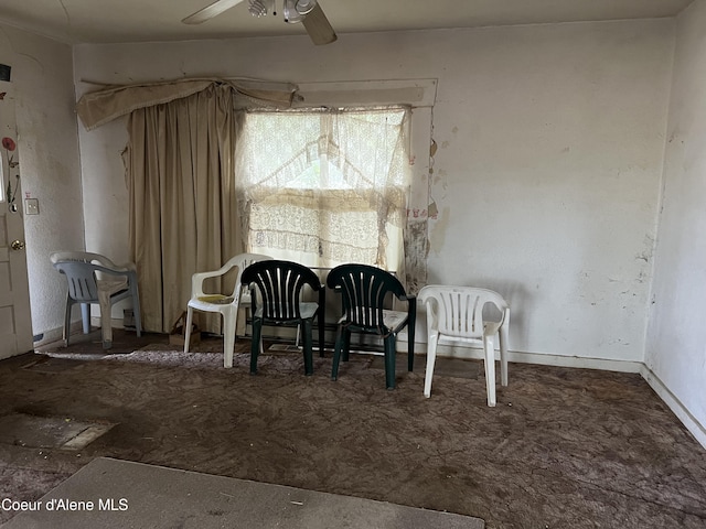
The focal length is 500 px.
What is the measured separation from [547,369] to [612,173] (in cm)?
151

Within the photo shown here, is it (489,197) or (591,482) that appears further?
(489,197)

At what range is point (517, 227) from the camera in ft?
12.5

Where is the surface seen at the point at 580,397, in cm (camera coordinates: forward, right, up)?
(329, 148, -87)

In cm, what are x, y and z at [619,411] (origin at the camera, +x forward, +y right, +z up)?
(309, 163, -90)

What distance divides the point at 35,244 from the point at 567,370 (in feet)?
14.2

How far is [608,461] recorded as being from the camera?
252 cm

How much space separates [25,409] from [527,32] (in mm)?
4123

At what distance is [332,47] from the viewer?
12.9 ft

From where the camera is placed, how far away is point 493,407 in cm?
311

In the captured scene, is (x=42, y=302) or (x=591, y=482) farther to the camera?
(x=42, y=302)

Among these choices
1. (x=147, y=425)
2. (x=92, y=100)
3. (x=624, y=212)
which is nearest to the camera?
(x=147, y=425)

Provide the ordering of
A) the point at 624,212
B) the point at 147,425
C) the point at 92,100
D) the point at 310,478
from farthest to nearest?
the point at 92,100, the point at 624,212, the point at 147,425, the point at 310,478

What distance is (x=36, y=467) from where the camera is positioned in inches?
94.0

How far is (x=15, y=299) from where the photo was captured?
383 centimetres

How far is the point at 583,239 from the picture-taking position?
372 cm

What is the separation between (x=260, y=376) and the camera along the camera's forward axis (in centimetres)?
355

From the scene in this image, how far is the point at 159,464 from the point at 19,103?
313 centimetres

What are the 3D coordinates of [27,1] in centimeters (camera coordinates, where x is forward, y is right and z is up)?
(332, -214, 173)

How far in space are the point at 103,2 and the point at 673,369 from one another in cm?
433

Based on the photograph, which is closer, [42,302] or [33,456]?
[33,456]

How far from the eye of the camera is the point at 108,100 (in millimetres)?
4289

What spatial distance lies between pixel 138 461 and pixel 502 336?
228 cm
